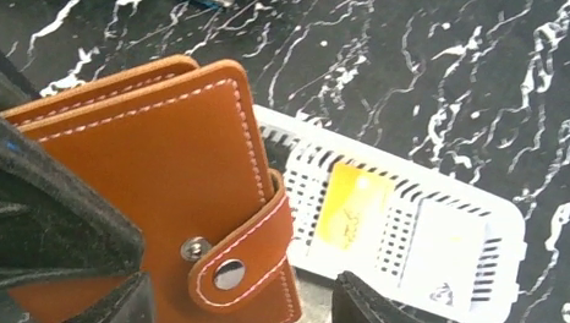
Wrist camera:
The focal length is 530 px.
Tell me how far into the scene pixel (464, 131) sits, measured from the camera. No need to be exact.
50 centimeters

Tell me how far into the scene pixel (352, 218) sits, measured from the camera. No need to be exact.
43 centimeters

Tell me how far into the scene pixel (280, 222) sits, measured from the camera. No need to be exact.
15 centimeters

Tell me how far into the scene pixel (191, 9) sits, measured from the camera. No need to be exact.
47 centimeters

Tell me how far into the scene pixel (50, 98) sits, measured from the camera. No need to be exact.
12 centimeters

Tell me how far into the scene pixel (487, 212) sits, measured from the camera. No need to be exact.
46 centimeters

